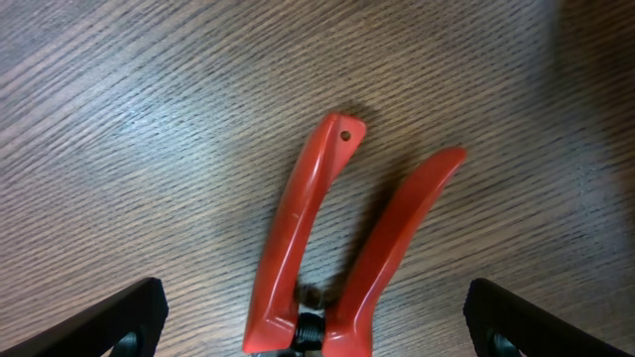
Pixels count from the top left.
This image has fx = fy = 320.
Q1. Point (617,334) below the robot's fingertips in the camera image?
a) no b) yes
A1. b)

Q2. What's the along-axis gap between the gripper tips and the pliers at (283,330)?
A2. 11 millimeters.

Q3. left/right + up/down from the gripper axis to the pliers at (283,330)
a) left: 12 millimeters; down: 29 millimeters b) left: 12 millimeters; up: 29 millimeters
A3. a)

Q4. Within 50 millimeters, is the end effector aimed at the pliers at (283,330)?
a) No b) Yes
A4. b)

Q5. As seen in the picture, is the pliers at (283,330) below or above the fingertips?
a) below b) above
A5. a)

